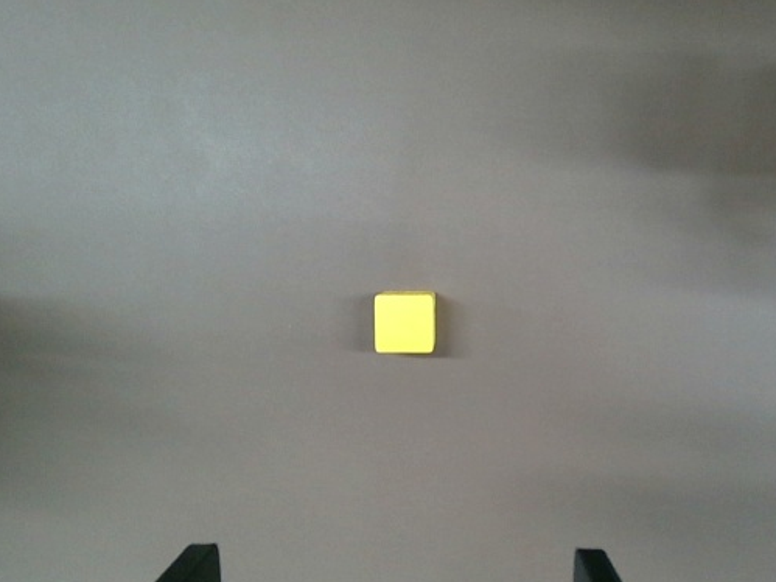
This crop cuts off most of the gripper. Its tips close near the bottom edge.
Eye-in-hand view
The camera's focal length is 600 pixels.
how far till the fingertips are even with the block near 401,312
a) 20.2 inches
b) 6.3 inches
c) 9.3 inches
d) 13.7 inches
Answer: d)
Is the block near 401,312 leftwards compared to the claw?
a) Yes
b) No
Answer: a)
